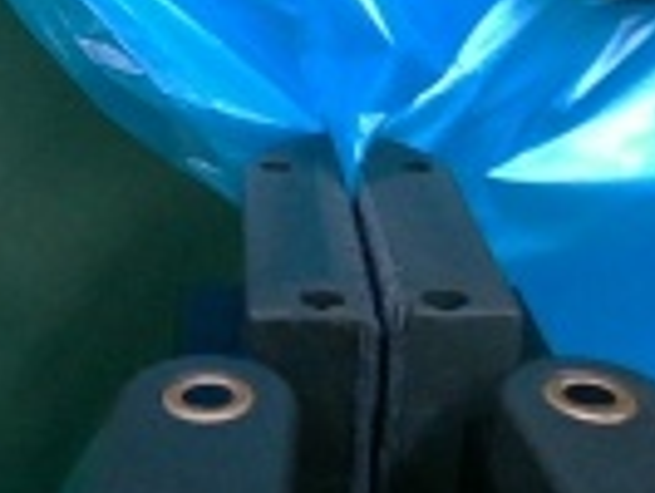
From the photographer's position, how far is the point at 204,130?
0.11 meters

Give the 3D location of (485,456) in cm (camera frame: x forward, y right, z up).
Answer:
(7.6, 1.1, -1.4)

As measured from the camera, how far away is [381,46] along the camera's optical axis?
10.9cm

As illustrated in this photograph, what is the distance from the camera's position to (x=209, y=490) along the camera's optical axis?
63 mm

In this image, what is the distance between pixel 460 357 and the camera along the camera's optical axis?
79mm

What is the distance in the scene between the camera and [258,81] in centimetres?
11.1

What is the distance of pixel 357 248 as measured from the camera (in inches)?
3.53

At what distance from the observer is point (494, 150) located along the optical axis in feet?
0.38

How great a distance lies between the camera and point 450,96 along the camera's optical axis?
113mm

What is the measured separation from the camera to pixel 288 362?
0.08m

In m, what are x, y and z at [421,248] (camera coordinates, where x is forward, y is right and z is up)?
(0.087, 0.007, 0.000)
